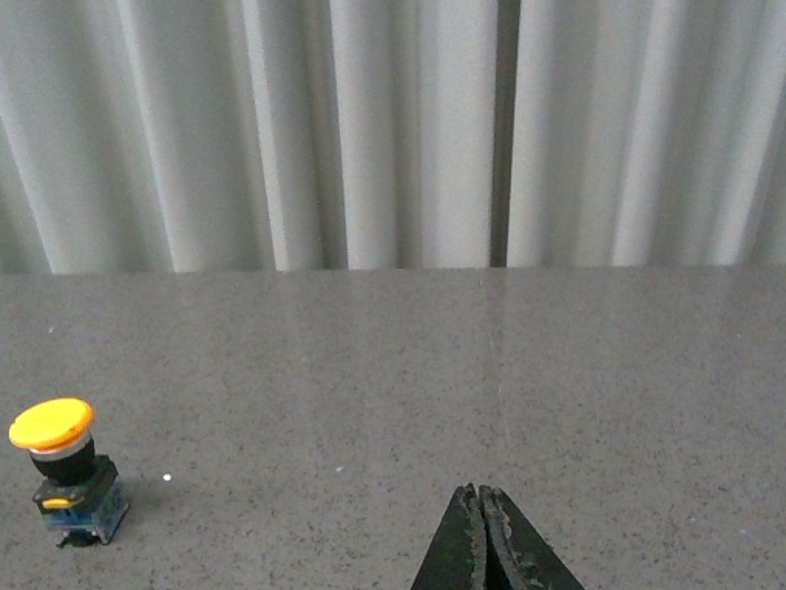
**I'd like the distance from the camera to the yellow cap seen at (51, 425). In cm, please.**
30.9 cm

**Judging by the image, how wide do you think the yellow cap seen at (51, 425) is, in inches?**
1.5 in

